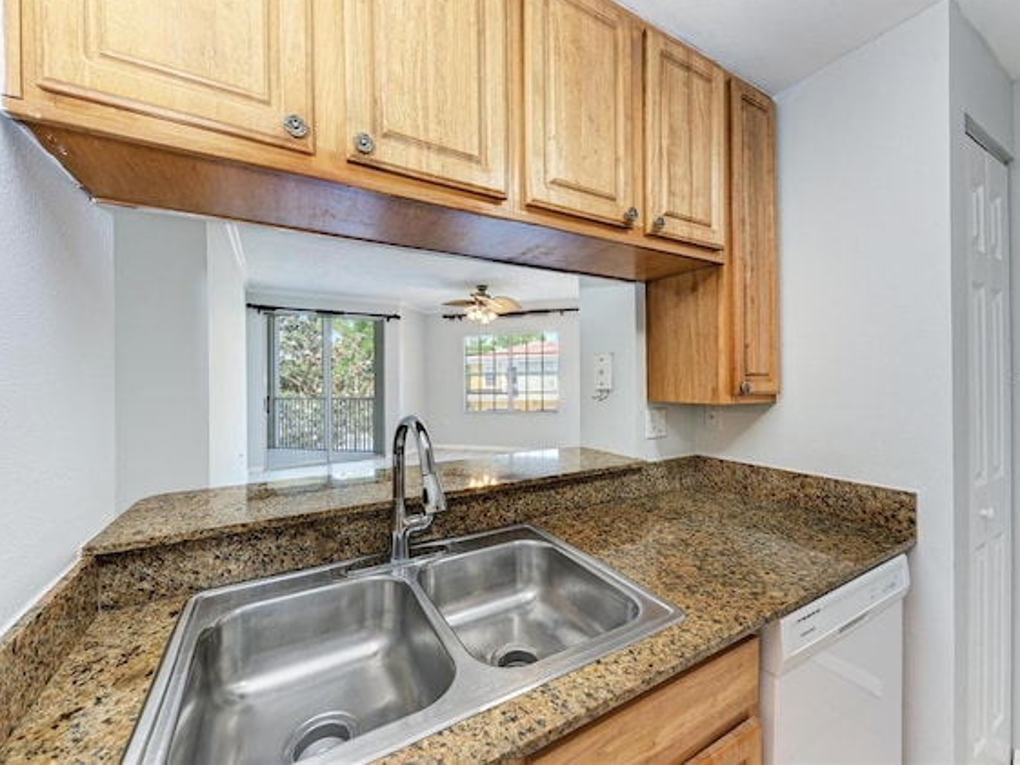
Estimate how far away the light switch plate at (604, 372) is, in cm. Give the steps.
Edges: (604, 353), (604, 391)
Physical span: about 14.7 cm
Span in pixels = 391 - 353 = 38 px
Focal length: about 430 px
Distance = focal length * physical span / span in pixels = 430 * 14.7 / 38 = 166.3 cm
